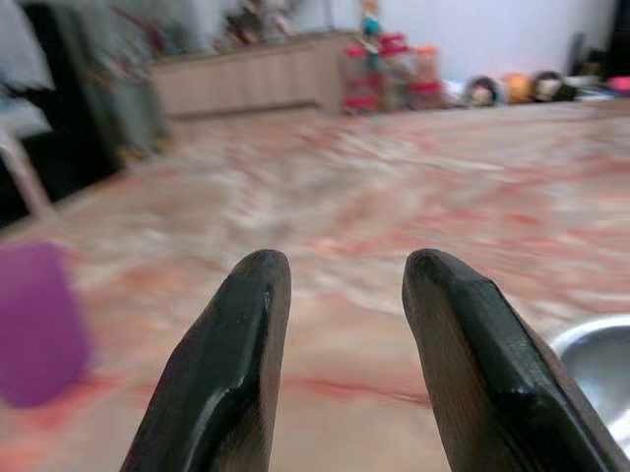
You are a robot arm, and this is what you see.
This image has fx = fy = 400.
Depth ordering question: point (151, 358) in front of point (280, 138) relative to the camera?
yes
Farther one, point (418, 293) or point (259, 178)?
point (259, 178)
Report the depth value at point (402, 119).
91.0 centimetres
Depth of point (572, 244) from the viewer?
34.7 centimetres
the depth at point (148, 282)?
37.0 centimetres
